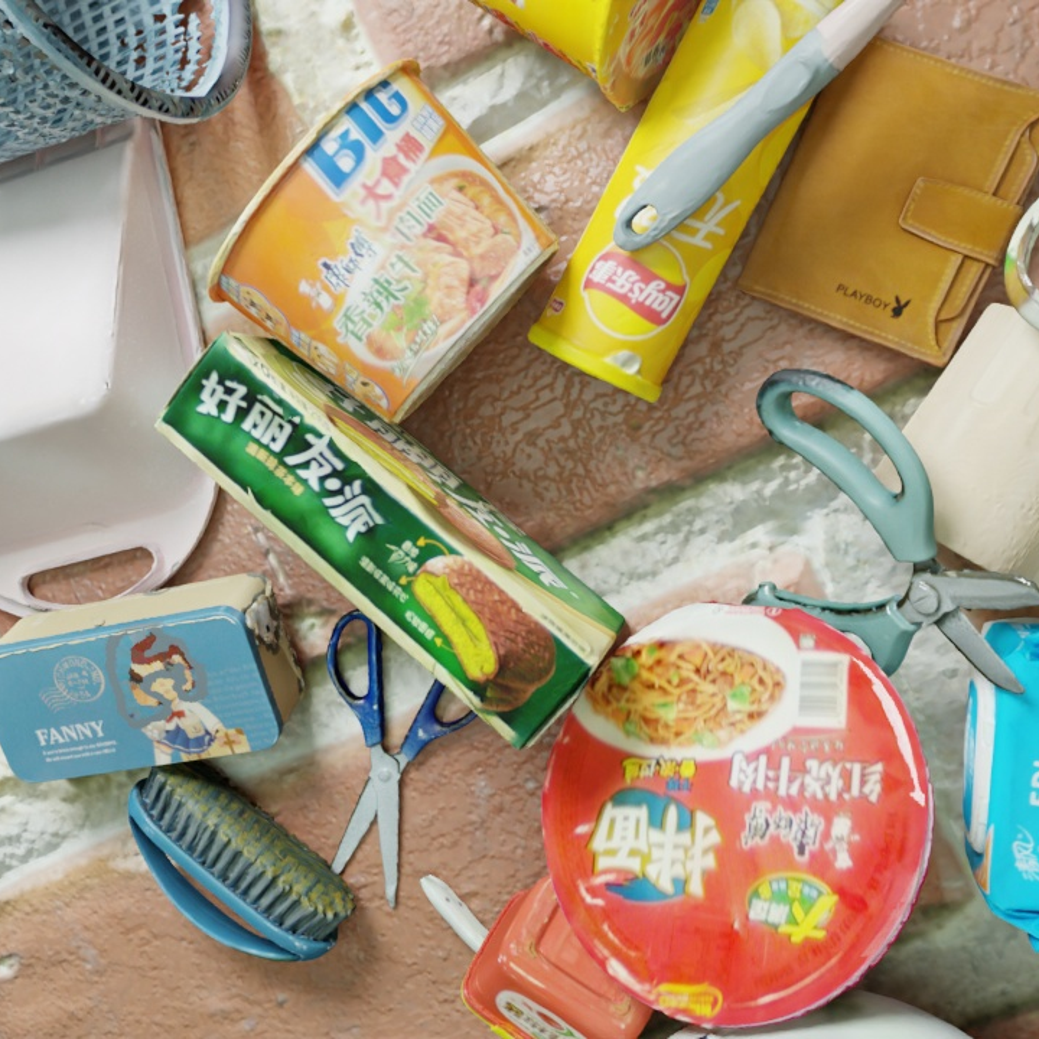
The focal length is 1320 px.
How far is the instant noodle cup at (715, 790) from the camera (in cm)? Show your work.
Edges: (736, 605), (736, 1029)
True span across the line of sight ≈ 20.0 cm
Span in the image = 1029 − 605 = 424 px
Distance = focal length × true span / span in the image = 1320 × 20.0 / 424 = 62.3 cm
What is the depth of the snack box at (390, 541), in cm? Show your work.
Edges: (198, 361), (582, 689)
True span across the line of sight ≈ 25.4 cm
Span in the image = √((582 − 198)² + (689 − 361)²) = 505 px
Distance = focal length × true span / span in the image = 1320 × 25.4 / 505 = 66.4 cm
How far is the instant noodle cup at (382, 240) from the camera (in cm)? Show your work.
Edges: (420, 71), (213, 301)
True span across the line of sight ≈ 15.0 cm
Span in the image = √((420 − 213)² + (301 − 71)²) = 309 px
Distance = focal length × true span / span in the image = 1320 × 15.0 / 309 = 64.1 cm
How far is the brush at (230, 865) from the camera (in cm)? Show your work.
Edges: (132, 787), (330, 950)
True span across the line of sight ≈ 14.4 cm
Span in the image = √((330 − 132)² + (950 − 787)²) = 256 px
Distance = focal length × true span / span in the image = 1320 × 14.4 / 256 = 74.2 cm
